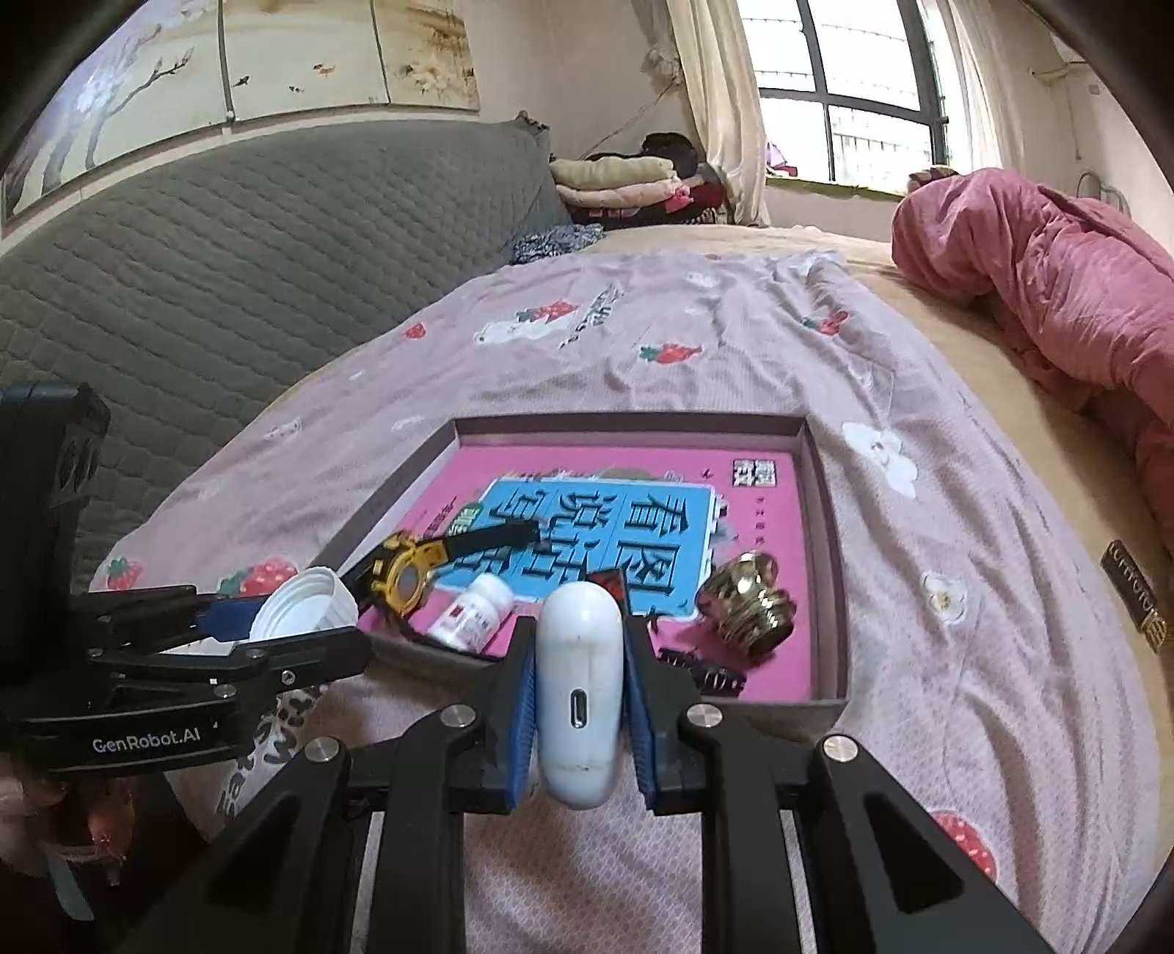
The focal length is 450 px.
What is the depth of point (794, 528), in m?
0.25
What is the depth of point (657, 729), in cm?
7.3
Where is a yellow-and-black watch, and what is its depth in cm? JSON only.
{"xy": [408, 577], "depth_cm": 24.3}
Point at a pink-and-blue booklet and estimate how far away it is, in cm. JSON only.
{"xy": [624, 514], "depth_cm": 28.9}
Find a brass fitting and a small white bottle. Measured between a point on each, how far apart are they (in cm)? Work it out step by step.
Brass fitting: at (748, 601), depth ≈ 17.6 cm
Small white bottle: at (473, 613), depth ≈ 21.1 cm
Gap across the image ≈ 12.2 cm
Depth gap = 21.1 − 17.6 = 3.5 cm
Straight-line distance = √(gap across the image² + depth gap²) = √(12.2² + 3.5²) = 12.7 cm
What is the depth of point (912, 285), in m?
0.69
